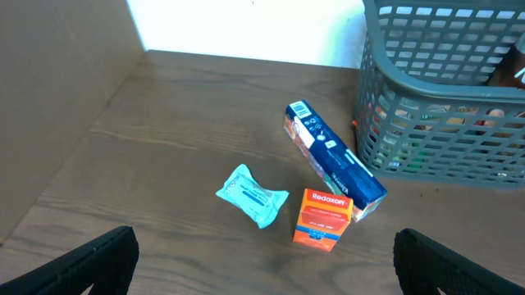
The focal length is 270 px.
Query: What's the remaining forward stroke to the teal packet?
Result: 324 mm.
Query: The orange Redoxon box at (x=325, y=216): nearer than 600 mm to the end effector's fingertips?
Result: Yes.
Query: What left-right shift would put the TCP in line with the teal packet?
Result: Left by 9 mm.
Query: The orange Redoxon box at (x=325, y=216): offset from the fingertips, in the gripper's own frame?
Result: Right by 83 mm, down by 173 mm, forward by 215 mm.
